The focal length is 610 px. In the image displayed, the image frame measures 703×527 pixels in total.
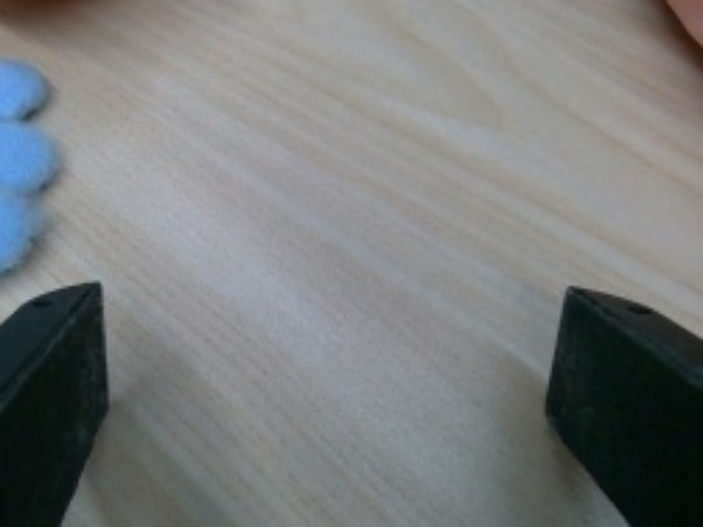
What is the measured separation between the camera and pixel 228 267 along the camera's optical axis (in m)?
0.116

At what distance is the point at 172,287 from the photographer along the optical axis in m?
0.112

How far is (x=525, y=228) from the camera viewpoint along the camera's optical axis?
128 millimetres

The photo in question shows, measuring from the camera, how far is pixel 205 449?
9.8 centimetres

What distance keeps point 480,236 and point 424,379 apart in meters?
0.033

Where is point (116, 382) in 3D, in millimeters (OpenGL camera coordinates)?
(-41, -21, -101)

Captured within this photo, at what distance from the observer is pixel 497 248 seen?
125 mm

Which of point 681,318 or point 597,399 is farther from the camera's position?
point 681,318

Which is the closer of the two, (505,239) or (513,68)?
(505,239)

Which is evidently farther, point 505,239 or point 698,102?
point 698,102

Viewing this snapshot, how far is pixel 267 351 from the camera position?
10.8 centimetres

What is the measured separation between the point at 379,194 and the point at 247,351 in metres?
0.044

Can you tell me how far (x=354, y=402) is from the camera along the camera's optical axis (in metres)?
0.105

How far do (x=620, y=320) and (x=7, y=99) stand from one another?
12.4 cm

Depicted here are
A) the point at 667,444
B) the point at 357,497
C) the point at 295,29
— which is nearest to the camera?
the point at 667,444

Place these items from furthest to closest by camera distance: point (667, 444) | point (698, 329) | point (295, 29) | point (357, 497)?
1. point (295, 29)
2. point (698, 329)
3. point (357, 497)
4. point (667, 444)

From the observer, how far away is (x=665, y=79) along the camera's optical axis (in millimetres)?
155

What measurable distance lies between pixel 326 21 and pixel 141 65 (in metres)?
0.048

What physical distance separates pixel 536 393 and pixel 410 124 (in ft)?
0.210

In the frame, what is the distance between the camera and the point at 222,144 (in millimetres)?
131

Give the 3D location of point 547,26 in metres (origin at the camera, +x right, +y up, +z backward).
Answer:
(0.048, 0.059, -0.162)

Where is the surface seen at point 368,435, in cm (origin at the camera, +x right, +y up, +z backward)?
(0.2, -2.9, -10.3)

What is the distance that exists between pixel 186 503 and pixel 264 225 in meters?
0.054
